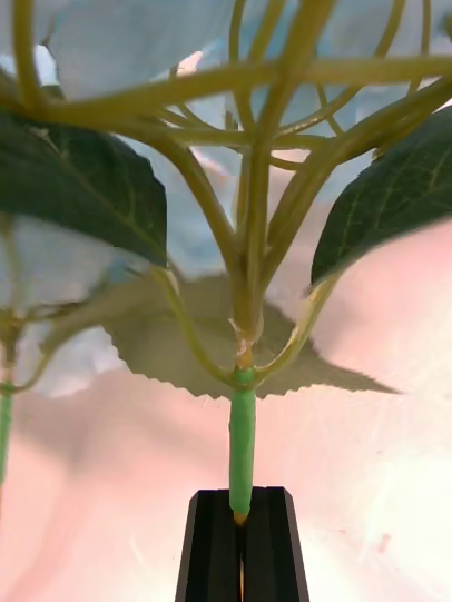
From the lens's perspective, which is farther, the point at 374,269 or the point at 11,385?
the point at 11,385

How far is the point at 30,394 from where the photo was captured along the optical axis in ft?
0.662

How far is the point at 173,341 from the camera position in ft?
0.576

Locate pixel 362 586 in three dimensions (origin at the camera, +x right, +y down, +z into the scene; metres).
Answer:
(0.050, 0.105, 0.162)

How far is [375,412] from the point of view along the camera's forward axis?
155 millimetres

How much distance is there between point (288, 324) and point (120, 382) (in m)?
0.076

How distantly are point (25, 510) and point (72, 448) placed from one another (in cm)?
4.4

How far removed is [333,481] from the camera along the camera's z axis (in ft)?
0.532

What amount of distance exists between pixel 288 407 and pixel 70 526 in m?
0.119

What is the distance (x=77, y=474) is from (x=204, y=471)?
61 millimetres

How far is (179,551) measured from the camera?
0.185 metres

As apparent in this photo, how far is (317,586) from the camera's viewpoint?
0.168 m

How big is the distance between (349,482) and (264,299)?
0.073 metres

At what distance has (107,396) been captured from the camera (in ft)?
0.620

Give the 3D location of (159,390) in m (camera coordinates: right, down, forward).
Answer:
(-0.027, 0.036, 0.181)

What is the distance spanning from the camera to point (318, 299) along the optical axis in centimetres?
15.7

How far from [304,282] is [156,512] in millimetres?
115

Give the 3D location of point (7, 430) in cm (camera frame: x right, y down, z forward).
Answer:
(-10.3, 6.1, 20.8)

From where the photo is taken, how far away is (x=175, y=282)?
0.568 ft
